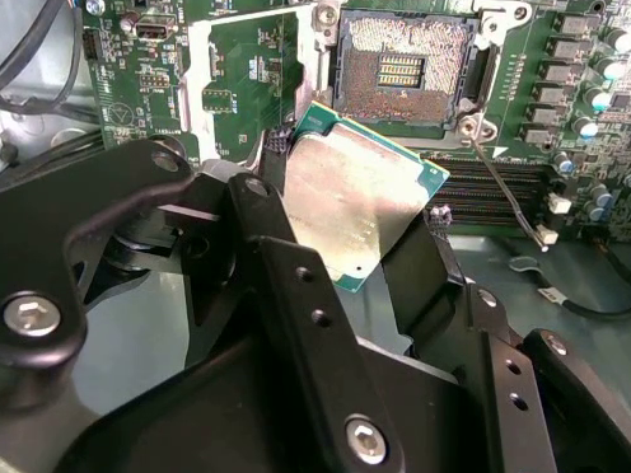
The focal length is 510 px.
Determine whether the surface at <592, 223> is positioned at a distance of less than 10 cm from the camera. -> no
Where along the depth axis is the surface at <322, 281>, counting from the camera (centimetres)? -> 9.1
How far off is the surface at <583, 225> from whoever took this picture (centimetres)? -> 27.7
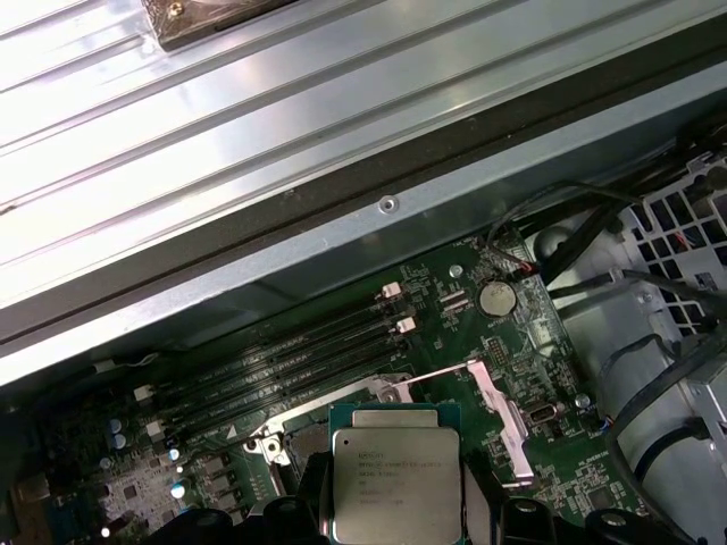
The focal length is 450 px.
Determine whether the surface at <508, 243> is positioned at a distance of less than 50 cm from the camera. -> yes
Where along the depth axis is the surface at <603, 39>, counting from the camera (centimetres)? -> 28.1
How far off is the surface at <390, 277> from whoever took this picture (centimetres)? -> 26.2
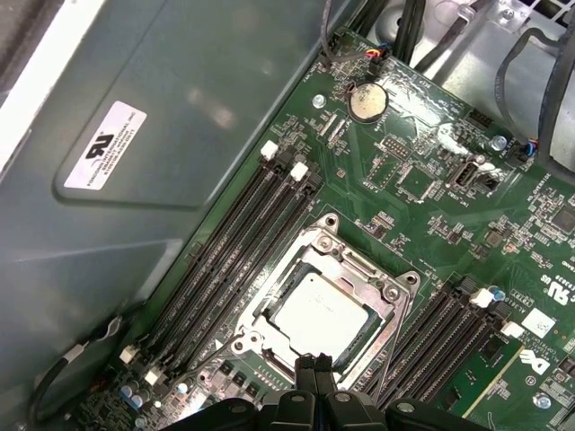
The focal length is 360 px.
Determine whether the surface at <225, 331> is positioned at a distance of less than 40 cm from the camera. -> yes
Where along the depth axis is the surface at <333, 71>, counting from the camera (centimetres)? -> 20.3
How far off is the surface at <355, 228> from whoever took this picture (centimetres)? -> 20.3
